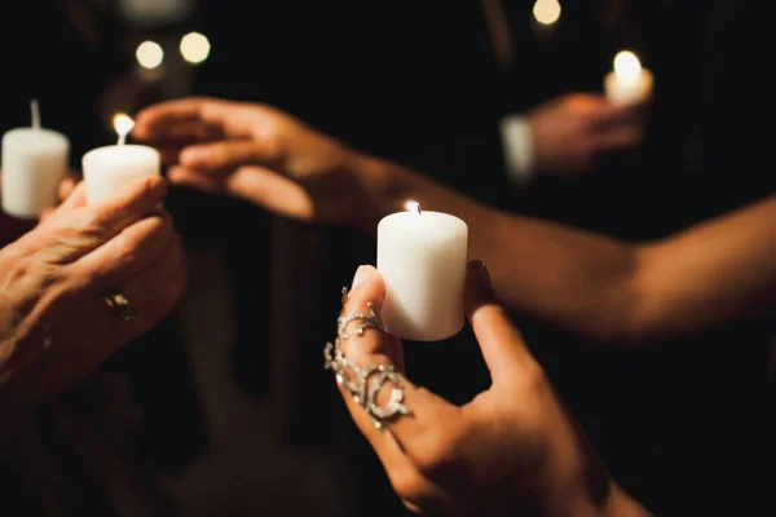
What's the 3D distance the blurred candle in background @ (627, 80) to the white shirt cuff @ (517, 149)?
0.119 meters
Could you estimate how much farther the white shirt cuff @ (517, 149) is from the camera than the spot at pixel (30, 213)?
0.324 meters
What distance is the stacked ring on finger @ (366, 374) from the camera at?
0.405 meters
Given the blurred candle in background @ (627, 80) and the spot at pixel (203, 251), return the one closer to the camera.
the blurred candle in background @ (627, 80)
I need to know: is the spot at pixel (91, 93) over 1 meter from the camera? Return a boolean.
false
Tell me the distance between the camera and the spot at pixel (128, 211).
0.455 meters
